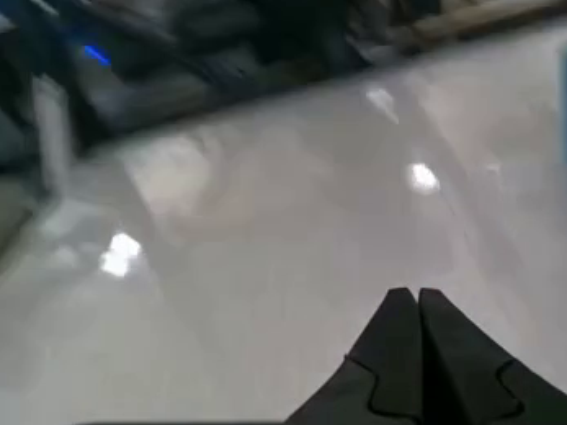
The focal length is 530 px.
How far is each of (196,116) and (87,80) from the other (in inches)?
5.84

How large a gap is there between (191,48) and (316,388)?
55.9 centimetres

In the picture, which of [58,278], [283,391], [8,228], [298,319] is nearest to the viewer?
[283,391]

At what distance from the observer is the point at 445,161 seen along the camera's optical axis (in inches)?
17.37

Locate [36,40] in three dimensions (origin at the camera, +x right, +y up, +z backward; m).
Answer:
(-0.303, 0.215, -0.715)

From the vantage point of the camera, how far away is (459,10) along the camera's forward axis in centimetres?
74.8

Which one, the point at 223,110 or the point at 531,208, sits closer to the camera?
the point at 531,208

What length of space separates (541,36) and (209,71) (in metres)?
0.438

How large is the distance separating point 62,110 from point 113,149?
0.252 ft

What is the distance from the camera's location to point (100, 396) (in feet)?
1.104

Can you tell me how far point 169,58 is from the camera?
0.730 metres

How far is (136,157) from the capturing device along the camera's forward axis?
706 mm

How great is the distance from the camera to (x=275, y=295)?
363 millimetres

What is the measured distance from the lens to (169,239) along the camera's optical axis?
0.482 meters

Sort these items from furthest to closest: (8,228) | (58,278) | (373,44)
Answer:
(373,44) > (8,228) > (58,278)

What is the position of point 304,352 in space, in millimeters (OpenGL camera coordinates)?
(13, -81, -307)

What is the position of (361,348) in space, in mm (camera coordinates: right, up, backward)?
(12, -20, -75)

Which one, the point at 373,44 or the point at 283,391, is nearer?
the point at 283,391

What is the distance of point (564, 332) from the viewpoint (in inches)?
9.87

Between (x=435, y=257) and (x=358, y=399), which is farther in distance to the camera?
(x=435, y=257)

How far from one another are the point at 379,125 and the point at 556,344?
0.344m

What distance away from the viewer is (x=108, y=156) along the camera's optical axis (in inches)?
29.44

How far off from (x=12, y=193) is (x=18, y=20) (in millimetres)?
214
